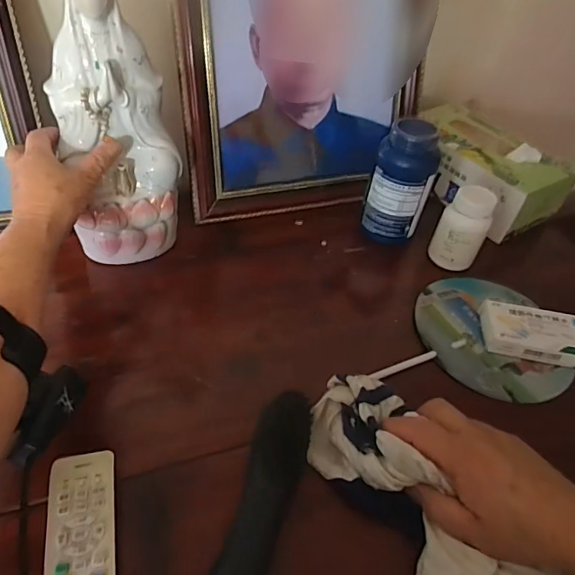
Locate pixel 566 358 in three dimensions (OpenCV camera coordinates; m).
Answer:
(0.285, 0.071, 0.508)

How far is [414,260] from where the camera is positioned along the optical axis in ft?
2.254

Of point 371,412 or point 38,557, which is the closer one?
point 38,557

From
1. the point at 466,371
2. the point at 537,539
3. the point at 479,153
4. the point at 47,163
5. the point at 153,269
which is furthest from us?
the point at 479,153

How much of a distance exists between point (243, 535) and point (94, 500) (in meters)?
0.115

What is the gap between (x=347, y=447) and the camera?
0.389 m

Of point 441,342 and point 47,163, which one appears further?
point 441,342

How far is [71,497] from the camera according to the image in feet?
1.133

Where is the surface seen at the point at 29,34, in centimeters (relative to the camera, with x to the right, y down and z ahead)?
(-27.0, -26.6, 46.3)

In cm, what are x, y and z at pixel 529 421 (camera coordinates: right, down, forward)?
(26.2, 14.5, 53.8)

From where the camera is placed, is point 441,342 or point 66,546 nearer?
point 66,546

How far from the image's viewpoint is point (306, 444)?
40.4 centimetres

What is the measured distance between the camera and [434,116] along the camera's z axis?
72.4 cm

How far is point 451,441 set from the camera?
36.4cm

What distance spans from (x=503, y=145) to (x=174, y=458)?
0.604 meters

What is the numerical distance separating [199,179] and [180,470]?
1.139 ft

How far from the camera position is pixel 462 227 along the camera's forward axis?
0.560m

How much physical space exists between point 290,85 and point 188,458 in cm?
44.1

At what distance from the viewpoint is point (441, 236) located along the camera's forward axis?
0.588 meters

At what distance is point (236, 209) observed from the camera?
622mm

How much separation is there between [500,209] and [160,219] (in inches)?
17.26

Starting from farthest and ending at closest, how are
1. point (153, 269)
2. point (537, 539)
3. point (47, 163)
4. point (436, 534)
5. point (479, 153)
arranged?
point (479, 153), point (153, 269), point (47, 163), point (436, 534), point (537, 539)
